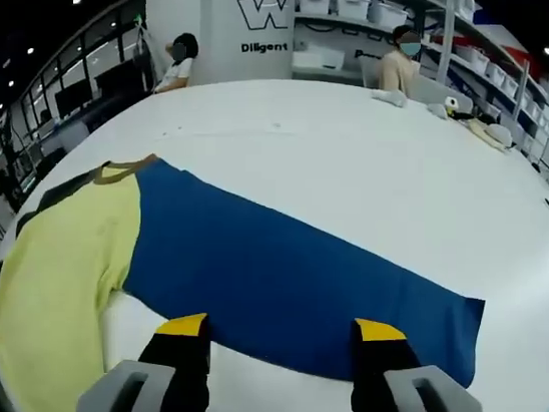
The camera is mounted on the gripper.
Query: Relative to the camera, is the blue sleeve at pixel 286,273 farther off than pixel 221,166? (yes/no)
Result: No
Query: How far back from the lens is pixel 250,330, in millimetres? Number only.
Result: 120
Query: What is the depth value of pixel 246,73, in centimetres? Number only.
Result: 211.1
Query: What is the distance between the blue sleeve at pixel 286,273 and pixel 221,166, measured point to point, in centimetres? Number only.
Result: 17.0
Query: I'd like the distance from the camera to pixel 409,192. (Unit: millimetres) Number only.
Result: 228
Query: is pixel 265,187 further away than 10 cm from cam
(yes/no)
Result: Yes
